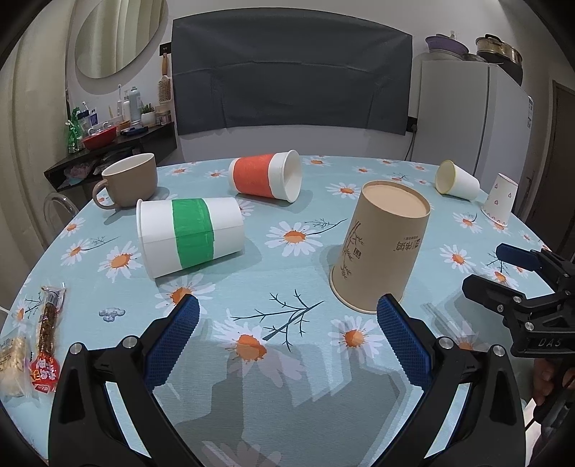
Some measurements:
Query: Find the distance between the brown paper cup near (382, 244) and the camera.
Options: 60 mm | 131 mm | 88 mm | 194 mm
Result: 131 mm
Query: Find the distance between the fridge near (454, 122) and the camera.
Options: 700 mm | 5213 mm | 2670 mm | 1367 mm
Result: 700 mm
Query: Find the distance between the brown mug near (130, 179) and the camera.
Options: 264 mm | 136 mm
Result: 264 mm
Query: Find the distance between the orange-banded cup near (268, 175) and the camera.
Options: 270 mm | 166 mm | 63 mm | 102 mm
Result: 270 mm
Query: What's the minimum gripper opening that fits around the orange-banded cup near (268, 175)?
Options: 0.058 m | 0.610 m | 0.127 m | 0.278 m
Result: 0.058 m
